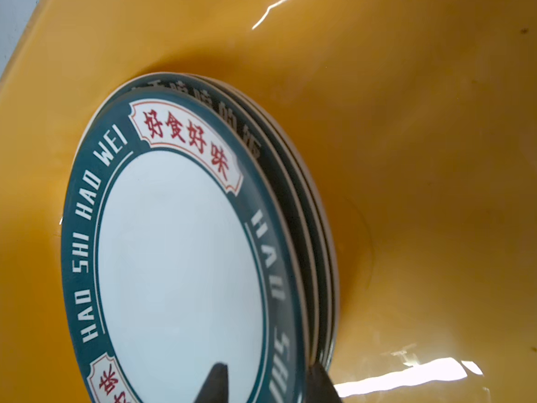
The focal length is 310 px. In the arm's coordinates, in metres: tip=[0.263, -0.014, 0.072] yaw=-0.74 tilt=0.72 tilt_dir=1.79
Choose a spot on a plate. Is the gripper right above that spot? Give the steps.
Plate: at (183, 290)
Going straight down, the gripper lands at: (281, 361)
Error right in the picture: about -0.063 m
Error up in the picture: about 0.006 m
Picture right, in the arm's axes = (cos(yaw), sin(yaw)) = (cos(-0.74), sin(-0.74)) = (0.738, -0.674)
Picture up, in the arm's axes = (-sin(yaw), cos(yaw)) = (0.674, 0.738)
Move = error right * picture right + error up * picture up = -0.063 * (0.738, -0.674) + 0.006 * (0.674, 0.738) = (-0.042, 0.047) m
Target = tip + move = (0.263, -0.014) + (-0.042, 0.047) = (0.221, 0.033) m
Length of the move = sqrt((-0.042)^2 + 0.047^2) = 0.063 m
Lined up (within 0.02 m)? 0.063 >= 0.02, so no
